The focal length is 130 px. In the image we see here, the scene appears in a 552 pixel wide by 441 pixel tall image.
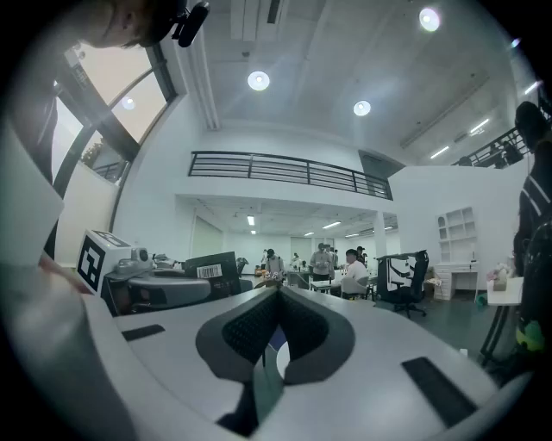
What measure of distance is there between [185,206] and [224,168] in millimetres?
1565

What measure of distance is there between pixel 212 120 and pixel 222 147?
1.07 m

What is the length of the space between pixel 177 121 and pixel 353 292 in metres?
5.21

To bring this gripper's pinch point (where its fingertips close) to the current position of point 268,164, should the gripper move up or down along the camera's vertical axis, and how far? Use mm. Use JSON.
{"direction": "up", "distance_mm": 1629}

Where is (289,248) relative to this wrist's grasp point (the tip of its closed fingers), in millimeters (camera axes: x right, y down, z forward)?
(645, 1595, 7440)

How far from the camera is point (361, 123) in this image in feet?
13.98

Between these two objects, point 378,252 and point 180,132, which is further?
point 378,252

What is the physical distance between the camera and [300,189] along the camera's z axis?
325.4cm

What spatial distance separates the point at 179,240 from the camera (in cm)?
301.0

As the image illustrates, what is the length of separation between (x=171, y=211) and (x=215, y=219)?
2.72 m

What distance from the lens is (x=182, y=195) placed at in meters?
2.81

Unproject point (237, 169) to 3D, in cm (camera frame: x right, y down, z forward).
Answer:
(-112.2, -141.2, 335.0)

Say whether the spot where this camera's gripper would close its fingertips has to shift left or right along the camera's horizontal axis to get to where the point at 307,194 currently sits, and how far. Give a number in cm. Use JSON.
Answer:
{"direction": "right", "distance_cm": 74.8}

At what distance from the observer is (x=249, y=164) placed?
3.38m

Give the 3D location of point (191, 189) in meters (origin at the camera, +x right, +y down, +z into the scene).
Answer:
(-2.135, -0.779, 2.822)

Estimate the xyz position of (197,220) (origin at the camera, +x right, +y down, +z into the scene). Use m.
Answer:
(-2.744, -0.018, 3.975)

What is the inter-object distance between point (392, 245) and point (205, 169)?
29.949 ft

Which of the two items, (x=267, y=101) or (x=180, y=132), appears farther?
(x=267, y=101)

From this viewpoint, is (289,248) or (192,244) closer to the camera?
(192,244)

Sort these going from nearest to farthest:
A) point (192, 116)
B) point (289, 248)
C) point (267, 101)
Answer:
point (192, 116) < point (267, 101) < point (289, 248)

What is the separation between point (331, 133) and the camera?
4.16 metres

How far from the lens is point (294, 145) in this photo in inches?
158.55

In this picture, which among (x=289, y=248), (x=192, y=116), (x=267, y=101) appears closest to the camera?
(x=192, y=116)

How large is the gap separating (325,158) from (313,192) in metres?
1.77

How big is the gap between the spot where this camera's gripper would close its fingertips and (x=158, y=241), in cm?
330.1

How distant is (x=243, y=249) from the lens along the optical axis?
7108 millimetres

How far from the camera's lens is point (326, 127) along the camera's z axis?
13.462 feet
